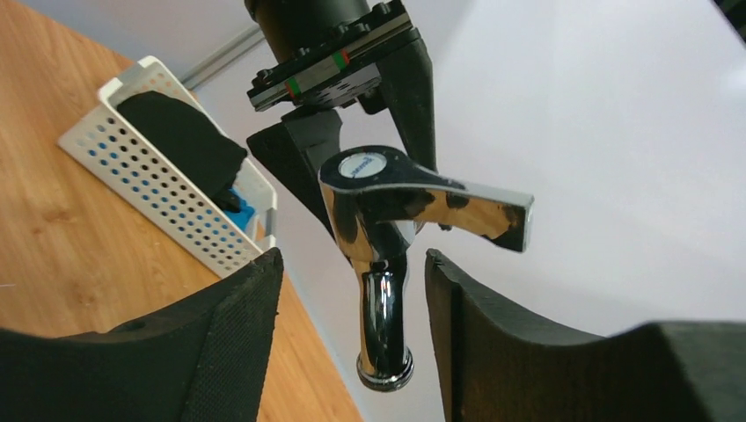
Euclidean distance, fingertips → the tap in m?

0.048

